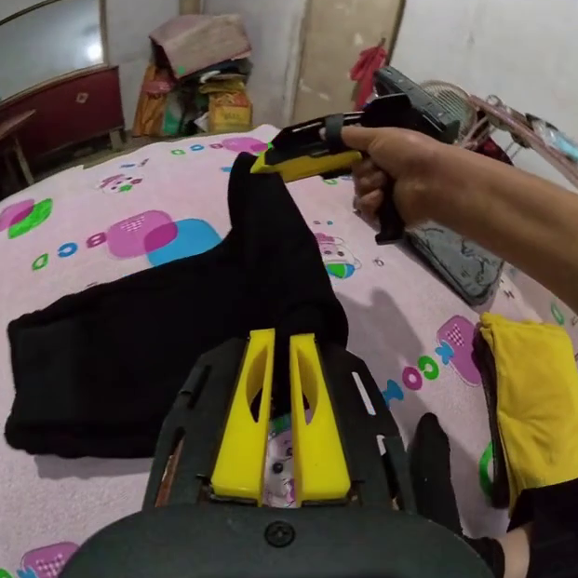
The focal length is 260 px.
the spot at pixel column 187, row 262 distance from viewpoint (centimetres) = 41.8
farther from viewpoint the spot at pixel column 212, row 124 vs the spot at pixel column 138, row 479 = spot at pixel column 212, row 124
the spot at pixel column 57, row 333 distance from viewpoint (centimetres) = 25.9
